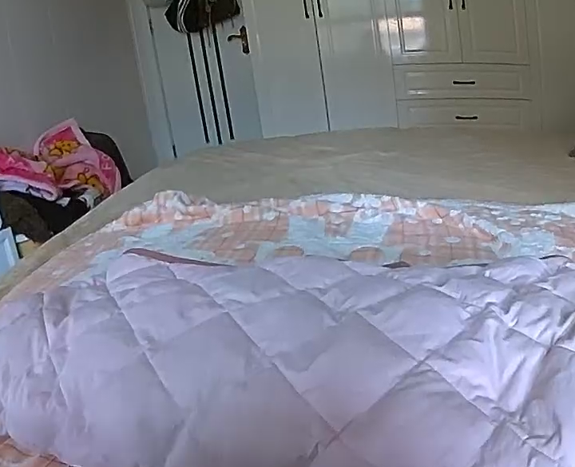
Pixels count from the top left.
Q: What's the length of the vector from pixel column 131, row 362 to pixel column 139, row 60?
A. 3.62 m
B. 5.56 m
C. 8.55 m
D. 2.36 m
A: A. 3.62 m
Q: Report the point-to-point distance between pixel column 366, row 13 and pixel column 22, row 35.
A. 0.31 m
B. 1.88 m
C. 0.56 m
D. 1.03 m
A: B. 1.88 m
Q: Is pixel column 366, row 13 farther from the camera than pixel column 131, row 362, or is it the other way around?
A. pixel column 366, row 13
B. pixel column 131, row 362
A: A. pixel column 366, row 13
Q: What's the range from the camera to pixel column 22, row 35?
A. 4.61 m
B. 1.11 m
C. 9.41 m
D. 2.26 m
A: D. 2.26 m
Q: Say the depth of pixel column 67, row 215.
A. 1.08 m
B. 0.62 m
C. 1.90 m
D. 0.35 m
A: C. 1.90 m
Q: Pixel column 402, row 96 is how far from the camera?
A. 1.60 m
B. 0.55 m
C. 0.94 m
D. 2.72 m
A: D. 2.72 m
